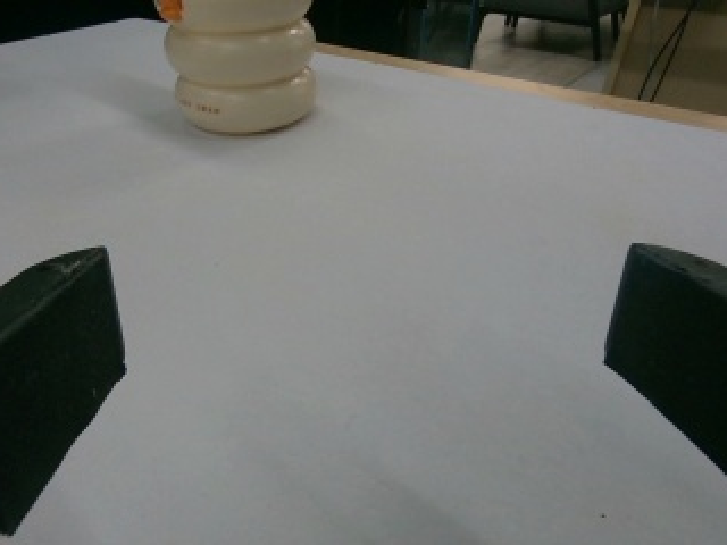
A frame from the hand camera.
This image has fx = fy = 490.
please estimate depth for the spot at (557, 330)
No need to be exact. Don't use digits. One hundred ninety-three millimetres.
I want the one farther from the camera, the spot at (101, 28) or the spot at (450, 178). The spot at (101, 28).
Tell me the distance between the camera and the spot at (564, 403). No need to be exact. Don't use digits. One hundred sixty-six millimetres.
